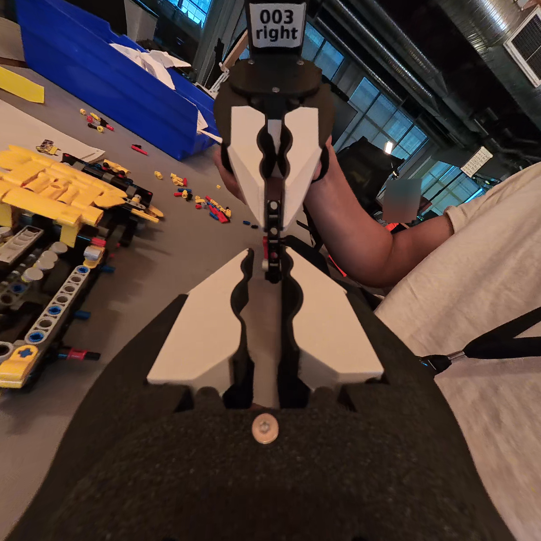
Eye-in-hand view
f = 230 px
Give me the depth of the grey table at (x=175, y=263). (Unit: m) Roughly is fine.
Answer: 0.25 m
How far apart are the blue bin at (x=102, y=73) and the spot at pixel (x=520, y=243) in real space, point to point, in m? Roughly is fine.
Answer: 0.62 m
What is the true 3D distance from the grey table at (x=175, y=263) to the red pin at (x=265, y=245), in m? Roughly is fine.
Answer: 0.15 m
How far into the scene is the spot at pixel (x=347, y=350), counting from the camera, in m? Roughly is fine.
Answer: 0.07 m
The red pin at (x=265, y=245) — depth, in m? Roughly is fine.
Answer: 0.14 m
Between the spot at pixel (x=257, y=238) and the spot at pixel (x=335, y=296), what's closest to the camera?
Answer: the spot at pixel (x=335, y=296)
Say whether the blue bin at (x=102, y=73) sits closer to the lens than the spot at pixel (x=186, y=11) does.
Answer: yes
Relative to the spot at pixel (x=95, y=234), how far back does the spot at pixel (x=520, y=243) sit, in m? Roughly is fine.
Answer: 0.09 m
